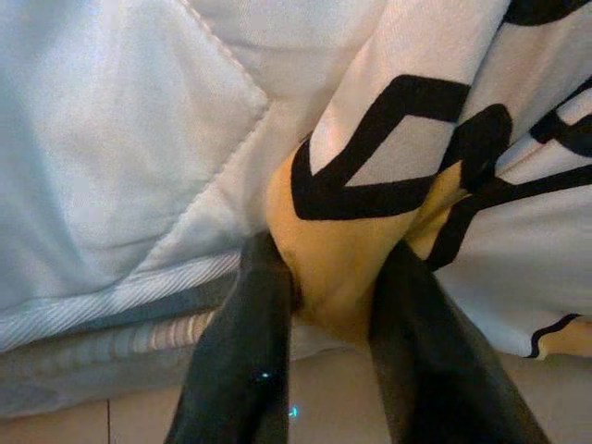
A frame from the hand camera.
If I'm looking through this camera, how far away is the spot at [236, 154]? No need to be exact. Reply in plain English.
9 cm.

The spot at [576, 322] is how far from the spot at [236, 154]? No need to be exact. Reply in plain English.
Roughly 9 cm in a straight line.

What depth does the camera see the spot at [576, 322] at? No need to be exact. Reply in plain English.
Roughly 9 cm from the viewpoint.

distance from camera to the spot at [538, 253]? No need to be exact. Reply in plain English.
Roughly 10 cm from the viewpoint.

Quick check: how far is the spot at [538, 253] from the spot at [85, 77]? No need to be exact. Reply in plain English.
It comes to 12 cm.

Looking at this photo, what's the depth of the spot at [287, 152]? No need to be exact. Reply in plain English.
Roughly 9 cm.

